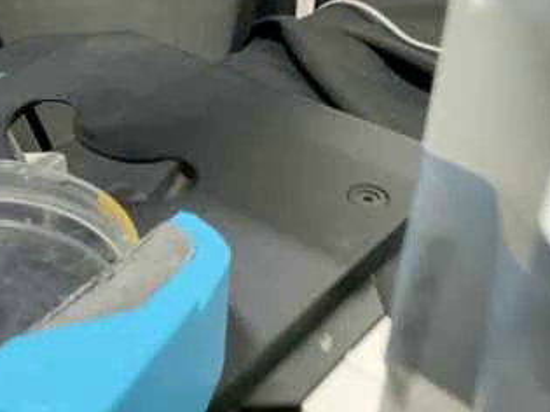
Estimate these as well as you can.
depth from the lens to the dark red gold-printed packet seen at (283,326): No dark red gold-printed packet visible.
